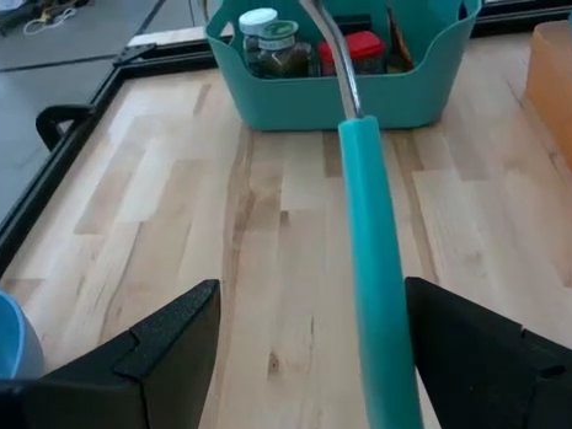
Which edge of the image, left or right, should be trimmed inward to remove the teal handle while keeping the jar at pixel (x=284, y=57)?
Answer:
right
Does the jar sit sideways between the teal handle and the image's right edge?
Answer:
no
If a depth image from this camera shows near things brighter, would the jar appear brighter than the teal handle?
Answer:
no
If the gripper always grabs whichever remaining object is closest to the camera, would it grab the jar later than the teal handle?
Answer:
yes
